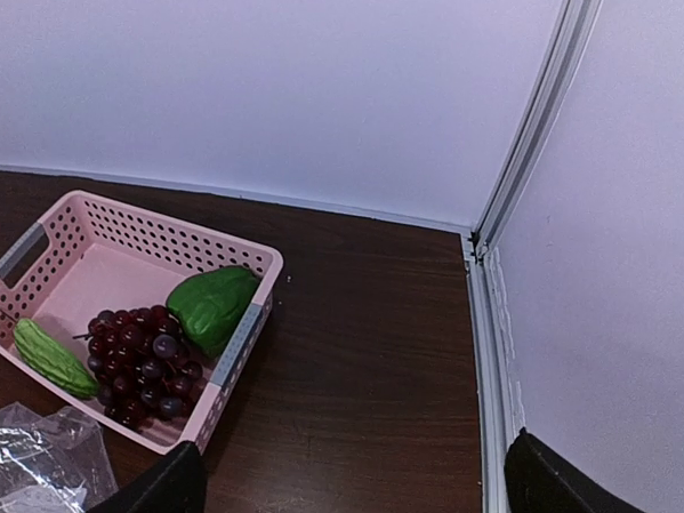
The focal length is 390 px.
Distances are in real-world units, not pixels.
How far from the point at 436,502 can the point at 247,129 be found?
1.598 ft

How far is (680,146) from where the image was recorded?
205mm

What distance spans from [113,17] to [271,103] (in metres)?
0.26

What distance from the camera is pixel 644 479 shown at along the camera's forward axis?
170mm

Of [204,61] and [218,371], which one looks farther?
[204,61]

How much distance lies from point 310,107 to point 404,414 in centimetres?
37.2

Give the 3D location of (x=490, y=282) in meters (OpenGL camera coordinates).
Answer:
(0.195, -0.035, -0.484)

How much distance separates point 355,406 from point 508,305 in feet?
0.78

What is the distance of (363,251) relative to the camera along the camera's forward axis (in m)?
0.49

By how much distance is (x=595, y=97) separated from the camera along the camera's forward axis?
0.33 metres

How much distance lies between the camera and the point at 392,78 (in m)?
0.43

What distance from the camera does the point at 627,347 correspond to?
9.08 inches

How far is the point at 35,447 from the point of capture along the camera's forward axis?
9.99 inches

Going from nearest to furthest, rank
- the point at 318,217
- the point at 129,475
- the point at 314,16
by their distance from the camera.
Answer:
the point at 129,475 → the point at 314,16 → the point at 318,217

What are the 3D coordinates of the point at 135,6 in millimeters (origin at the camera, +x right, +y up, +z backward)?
(-268, 321, -378)

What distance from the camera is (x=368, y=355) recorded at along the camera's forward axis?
0.39 meters

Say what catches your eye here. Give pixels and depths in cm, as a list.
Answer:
- small cucumber (53, 357): 29.0 cm
- plump green vegetable (212, 307): 32.7 cm
- grapes (144, 368): 28.9 cm

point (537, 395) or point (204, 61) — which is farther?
point (204, 61)
